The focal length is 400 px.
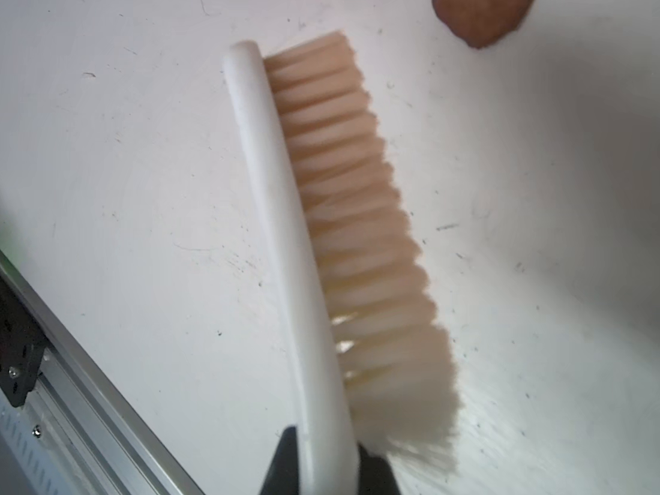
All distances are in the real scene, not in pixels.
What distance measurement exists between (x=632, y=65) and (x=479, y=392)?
0.13m

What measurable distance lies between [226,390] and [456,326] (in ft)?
0.47

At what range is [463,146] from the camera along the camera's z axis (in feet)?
0.56

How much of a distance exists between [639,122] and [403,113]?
8.8cm

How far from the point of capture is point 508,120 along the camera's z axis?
16.2cm

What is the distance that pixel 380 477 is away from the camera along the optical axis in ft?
0.26

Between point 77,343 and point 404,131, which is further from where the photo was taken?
point 77,343

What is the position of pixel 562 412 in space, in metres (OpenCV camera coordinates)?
(0.090, 0.059, 0.161)

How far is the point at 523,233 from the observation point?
0.533 feet

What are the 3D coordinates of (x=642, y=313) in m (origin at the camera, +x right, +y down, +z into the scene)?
(0.111, 0.021, 0.146)

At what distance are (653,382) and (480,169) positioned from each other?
0.305 ft

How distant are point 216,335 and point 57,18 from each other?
0.28 m

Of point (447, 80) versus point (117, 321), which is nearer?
point (447, 80)

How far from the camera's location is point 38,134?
0.34 m

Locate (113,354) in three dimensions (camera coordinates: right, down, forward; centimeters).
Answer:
(-15.9, 7.2, 30.2)

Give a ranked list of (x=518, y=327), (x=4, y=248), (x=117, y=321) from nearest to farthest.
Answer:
1. (x=518, y=327)
2. (x=117, y=321)
3. (x=4, y=248)

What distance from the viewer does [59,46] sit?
32.1 cm

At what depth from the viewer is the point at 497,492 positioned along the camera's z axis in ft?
0.57

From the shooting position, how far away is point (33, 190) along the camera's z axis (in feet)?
1.15

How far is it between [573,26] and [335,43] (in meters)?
0.12

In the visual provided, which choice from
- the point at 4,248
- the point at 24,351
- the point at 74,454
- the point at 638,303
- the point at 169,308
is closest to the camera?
the point at 638,303

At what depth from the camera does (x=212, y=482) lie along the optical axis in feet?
0.84

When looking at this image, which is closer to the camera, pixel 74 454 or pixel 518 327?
pixel 518 327
